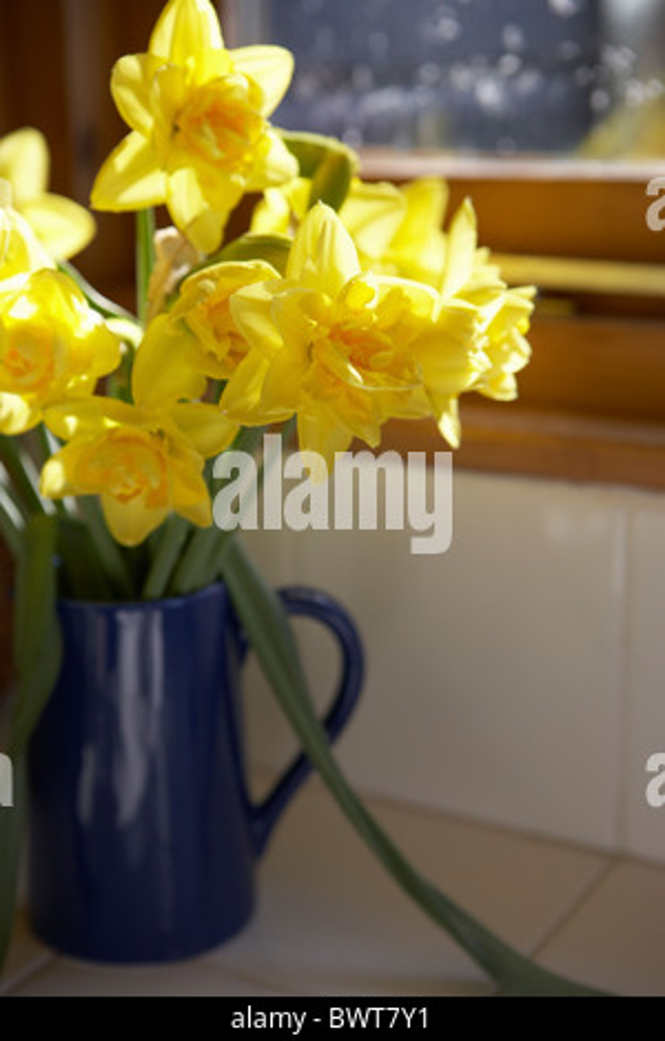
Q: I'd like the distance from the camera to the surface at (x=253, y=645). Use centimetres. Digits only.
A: 102.5
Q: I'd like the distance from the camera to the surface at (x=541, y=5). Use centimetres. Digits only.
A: 112.1
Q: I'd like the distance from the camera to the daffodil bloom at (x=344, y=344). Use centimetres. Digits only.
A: 86.1
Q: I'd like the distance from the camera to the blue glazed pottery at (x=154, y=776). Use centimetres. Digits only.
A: 101.5
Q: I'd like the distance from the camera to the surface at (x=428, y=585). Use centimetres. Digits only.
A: 116.0
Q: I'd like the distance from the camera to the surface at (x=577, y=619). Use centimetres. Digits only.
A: 112.3
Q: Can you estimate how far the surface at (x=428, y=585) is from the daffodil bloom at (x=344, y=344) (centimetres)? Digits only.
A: 31.8
